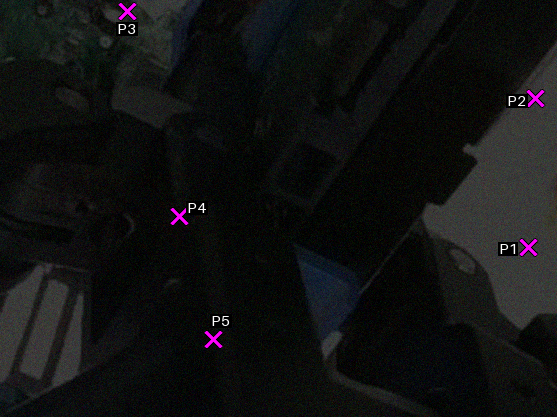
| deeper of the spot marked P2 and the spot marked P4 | The spot marked P2. |
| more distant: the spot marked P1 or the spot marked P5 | The spot marked P1. |
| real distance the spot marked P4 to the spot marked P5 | 1.0 inches. |
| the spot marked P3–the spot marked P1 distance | 12.3 inches. |
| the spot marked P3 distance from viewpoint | 17.4 inches. |
